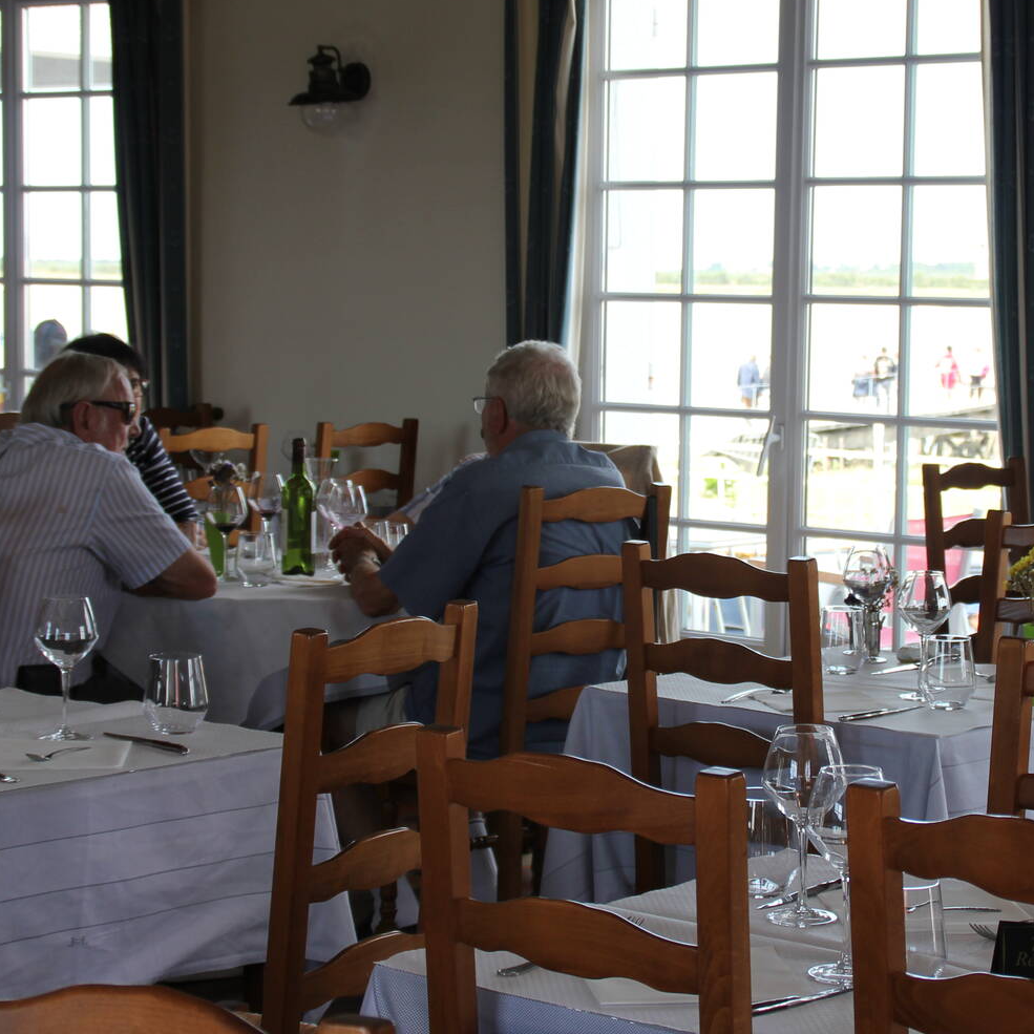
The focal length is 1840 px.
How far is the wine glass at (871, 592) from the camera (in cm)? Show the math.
Edge pixels: (884, 552), (867, 662)
Actual size ≈ 22.6 cm
Size in pixels = √((884 - 867)² + (662 - 552)²) = 111 px
Distance from the camera = focal length × actual size / size in pixels = 1840 × 22.6 / 111 = 374.6 cm
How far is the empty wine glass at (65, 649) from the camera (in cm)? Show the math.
Edge pixels: (66, 596), (66, 741)
Actual size ≈ 23.1 cm
Size in pixels = 741 - 596 = 145 px
Distance from the camera = focal length × actual size / size in pixels = 1840 × 23.1 / 145 = 293.1 cm
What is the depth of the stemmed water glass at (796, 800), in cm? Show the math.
Edge pixels: (803, 724), (796, 927)
Actual size ≈ 23.7 cm
Size in pixels = √((803 - 796)² + (927 - 724)²) = 203 px
Distance from the camera = focal length × actual size / size in pixels = 1840 × 23.7 / 203 = 214.8 cm
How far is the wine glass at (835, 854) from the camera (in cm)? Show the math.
Edge pixels: (852, 764), (818, 981)
Actual size ≈ 25.4 cm
Size in pixels = √((852 - 818)² + (981 - 764)²) = 220 px
Distance from the camera = focal length × actual size / size in pixels = 1840 × 25.4 / 220 = 212.4 cm
